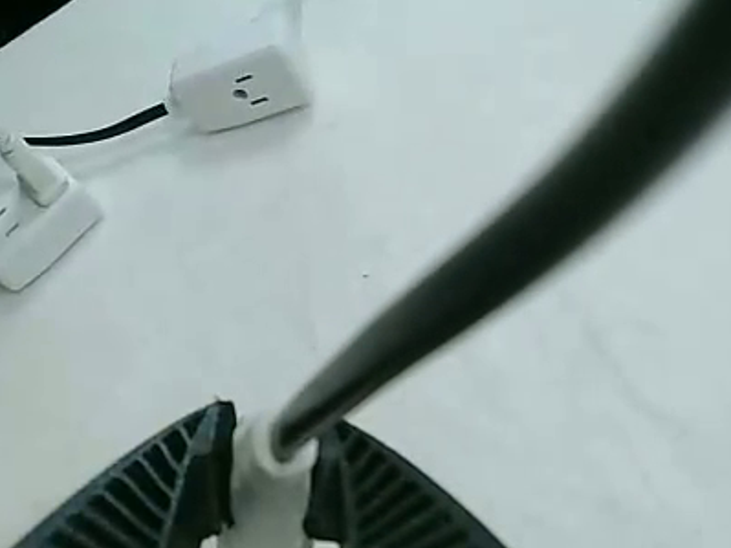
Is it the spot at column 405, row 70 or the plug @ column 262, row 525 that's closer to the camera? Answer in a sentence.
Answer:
The plug @ column 262, row 525 is nearer the lens.
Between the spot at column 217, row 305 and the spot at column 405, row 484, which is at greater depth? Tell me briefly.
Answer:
The spot at column 217, row 305, by depth.
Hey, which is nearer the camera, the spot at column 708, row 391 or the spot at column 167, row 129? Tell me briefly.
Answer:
Going with the spot at column 708, row 391.
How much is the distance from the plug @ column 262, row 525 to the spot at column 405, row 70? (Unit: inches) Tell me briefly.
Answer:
About 7.9 inches, straight-line.
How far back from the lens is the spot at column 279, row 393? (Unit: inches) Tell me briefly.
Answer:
10.1 inches or so.
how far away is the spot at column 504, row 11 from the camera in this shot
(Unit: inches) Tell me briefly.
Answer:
About 11.3 inches.
